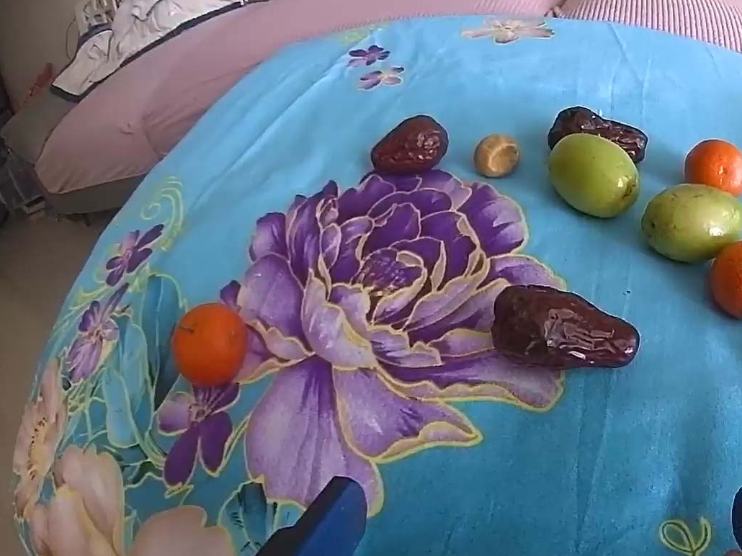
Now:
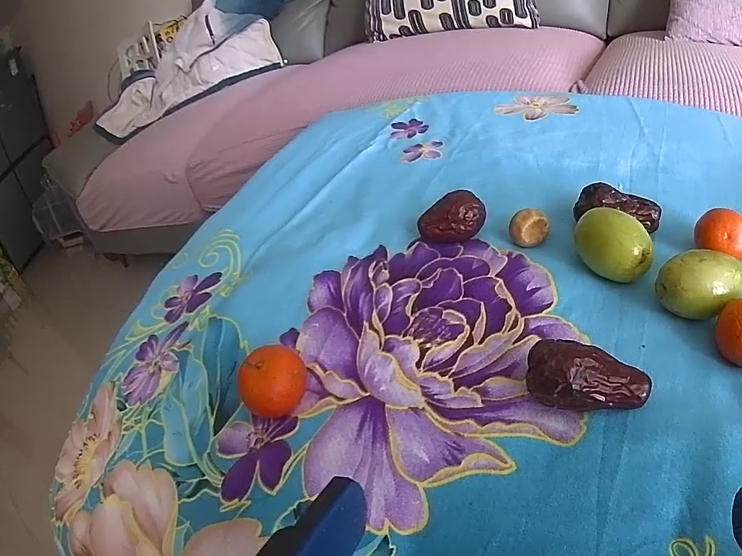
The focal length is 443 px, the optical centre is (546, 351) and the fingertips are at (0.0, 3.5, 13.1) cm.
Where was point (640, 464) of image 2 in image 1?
[626, 434]
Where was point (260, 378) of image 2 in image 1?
[194, 341]
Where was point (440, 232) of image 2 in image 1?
[396, 162]
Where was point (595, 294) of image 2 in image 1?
[572, 230]
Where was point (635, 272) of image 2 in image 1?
[618, 206]
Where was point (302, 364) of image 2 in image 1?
[242, 322]
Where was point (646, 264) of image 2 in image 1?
[631, 198]
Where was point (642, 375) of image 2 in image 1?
[629, 328]
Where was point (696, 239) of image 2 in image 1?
[687, 172]
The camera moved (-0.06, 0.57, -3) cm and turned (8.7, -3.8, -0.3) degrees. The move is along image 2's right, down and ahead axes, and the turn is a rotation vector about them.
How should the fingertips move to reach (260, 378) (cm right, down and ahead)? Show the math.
Match in image 1: (194, 341)
Lens distortion: too large to triangulate
Depth ≈ 18.4 cm
Right of the camera ≈ -14.0 cm
Down from the camera ≈ 1.3 cm
From the fingertips = (right, down, depth) - fingertips = (-14.0, 1.3, 18.4) - (0.0, 3.5, 13.1) = (-14.0, -2.2, 5.3) cm
Between the fingers? no
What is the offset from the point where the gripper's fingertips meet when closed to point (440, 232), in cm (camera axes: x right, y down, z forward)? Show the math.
Match in image 1: (396, 162)
Lens distortion: too large to triangulate
Depth ≈ 26.5 cm
Right of the camera ≈ -6.6 cm
Down from the camera ≈ -7.5 cm
From the fingertips = (right, down, depth) - fingertips = (-6.6, -7.5, 26.5) - (0.0, 3.5, 13.1) = (-6.6, -11.0, 13.4) cm
Between the fingers? no
